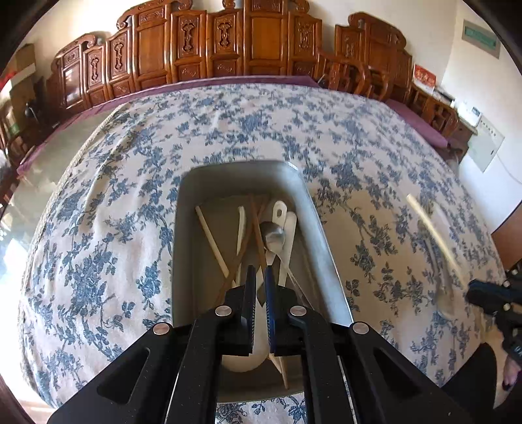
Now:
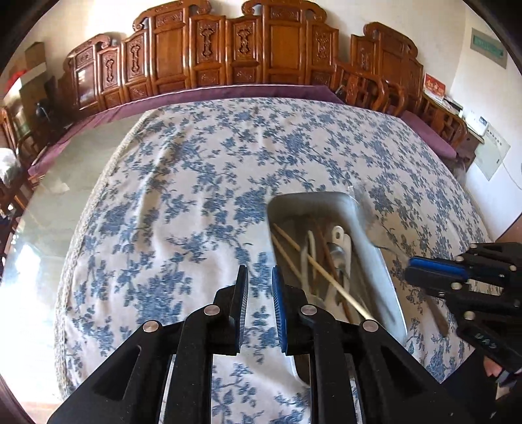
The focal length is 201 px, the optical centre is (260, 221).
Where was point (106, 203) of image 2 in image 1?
[67, 191]
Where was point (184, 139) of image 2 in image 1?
[143, 127]
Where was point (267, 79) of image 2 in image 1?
[248, 71]
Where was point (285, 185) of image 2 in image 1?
hidden
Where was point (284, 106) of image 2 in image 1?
[252, 91]
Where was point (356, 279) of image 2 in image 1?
[300, 265]
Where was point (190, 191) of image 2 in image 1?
[134, 174]
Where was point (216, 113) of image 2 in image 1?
[180, 101]
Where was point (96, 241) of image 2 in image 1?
[53, 226]
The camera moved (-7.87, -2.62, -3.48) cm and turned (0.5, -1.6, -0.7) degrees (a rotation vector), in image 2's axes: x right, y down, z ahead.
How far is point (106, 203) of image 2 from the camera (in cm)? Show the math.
In image 1: (67, 191)
Lens distortion: too large to triangulate
Depth ≈ 29.2 cm
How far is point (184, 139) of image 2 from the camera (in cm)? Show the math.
In image 1: (143, 127)
Lens distortion: too large to triangulate
Depth ≈ 40.7 cm
